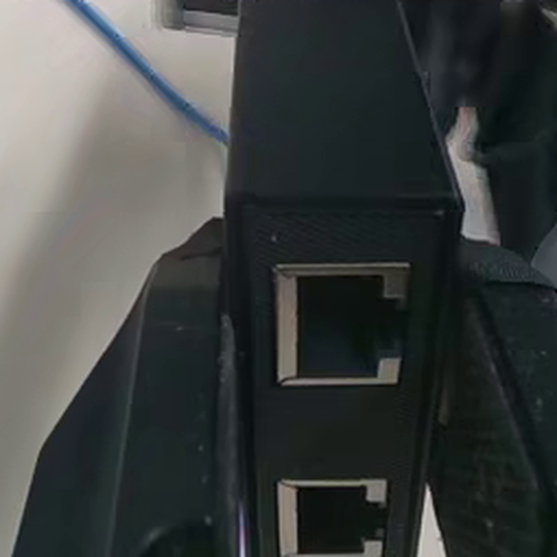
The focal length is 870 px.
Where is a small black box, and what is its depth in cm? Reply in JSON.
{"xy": [346, 208], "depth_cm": 7.4}
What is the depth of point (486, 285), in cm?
7.7
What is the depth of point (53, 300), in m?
0.27
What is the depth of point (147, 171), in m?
0.34
